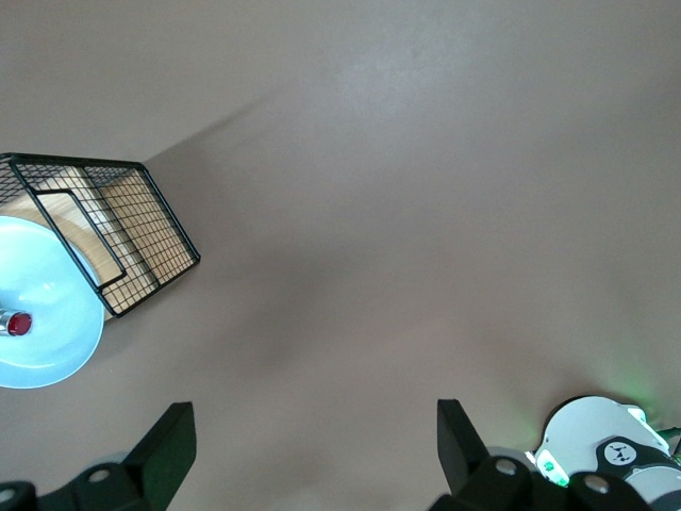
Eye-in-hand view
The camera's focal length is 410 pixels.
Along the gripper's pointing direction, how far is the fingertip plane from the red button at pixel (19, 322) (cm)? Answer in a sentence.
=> To be level with the red button at pixel (19, 322), the gripper must still advance 26.6 cm.
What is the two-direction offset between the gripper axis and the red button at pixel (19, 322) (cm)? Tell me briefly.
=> Go 32.7 cm to the left and 3.9 cm down.
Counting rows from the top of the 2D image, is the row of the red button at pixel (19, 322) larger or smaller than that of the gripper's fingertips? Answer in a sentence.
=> The row number is smaller for the red button at pixel (19, 322).
